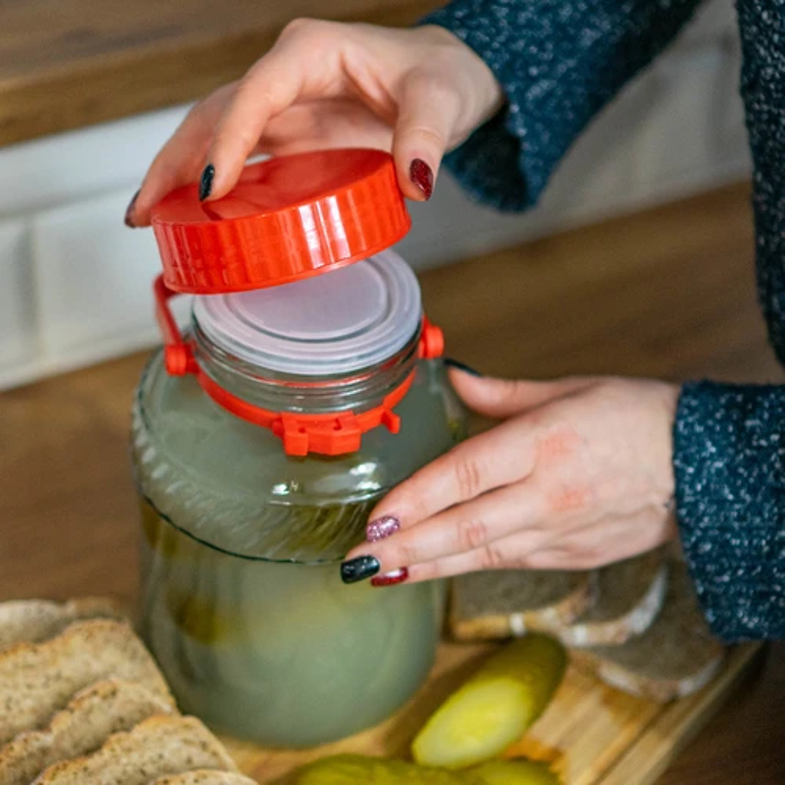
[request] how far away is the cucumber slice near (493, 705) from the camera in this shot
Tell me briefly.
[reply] Depth: 90.9 cm.
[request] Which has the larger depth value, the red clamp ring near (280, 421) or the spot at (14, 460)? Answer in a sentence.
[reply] It's the spot at (14, 460).
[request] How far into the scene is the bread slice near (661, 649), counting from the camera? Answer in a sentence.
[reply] Its depth is about 97.1 cm.
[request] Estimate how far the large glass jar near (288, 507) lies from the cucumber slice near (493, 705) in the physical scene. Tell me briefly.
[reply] About 16.2 cm.
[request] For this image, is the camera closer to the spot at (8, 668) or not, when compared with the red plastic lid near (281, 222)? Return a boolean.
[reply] False
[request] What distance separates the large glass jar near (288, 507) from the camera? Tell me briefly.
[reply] Looks like 84.6 cm.
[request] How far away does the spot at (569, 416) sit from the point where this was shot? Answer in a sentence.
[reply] The camera is 87.2 cm from the spot at (569, 416).
